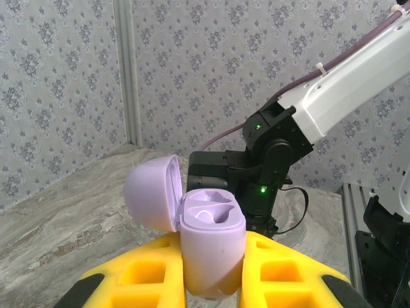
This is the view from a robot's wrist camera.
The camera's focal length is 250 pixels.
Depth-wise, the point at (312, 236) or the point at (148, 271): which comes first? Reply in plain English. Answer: From the camera's viewpoint, the closer of the point at (312, 236) and the point at (148, 271) is the point at (148, 271).
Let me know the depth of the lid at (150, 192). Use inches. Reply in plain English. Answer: The distance from the camera to the lid at (150, 192) is 2.9 inches.
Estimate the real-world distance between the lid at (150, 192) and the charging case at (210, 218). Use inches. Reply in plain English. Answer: Measured in 3D, the distance from the lid at (150, 192) to the charging case at (210, 218) is 0.8 inches.
